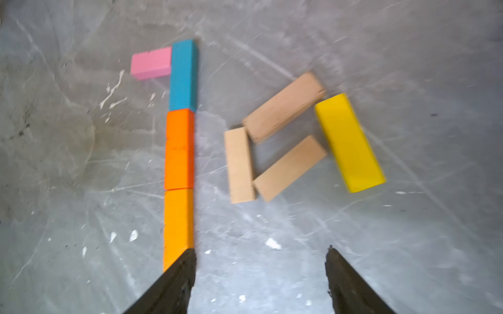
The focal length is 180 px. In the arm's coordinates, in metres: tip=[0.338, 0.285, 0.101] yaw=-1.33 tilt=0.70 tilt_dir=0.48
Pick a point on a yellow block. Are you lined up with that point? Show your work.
Yellow block: at (350, 143)
Spot straight below the gripper: (275, 230)
Gap right in the picture ≈ 0.075 m
Gap up in the picture ≈ 0.080 m
Picture right, in the arm's axes = (cos(yaw), sin(yaw)) = (cos(-1.33), sin(-1.33)) = (0.238, -0.971)
Picture up, in the arm's axes = (-sin(yaw), cos(yaw)) = (0.971, 0.238)
Move = gap right * picture right + gap up * picture up = 0.075 * (0.238, -0.971) + 0.080 * (0.971, 0.238) = (0.096, -0.054) m
Goal = tip + move = (0.338, 0.285) + (0.096, -0.054) = (0.434, 0.231) m
Distance to move = sqrt(0.096^2 + (-0.054)^2) = 0.110 m
Lined up (within 0.02 m)? 0.110 >= 0.02, so no
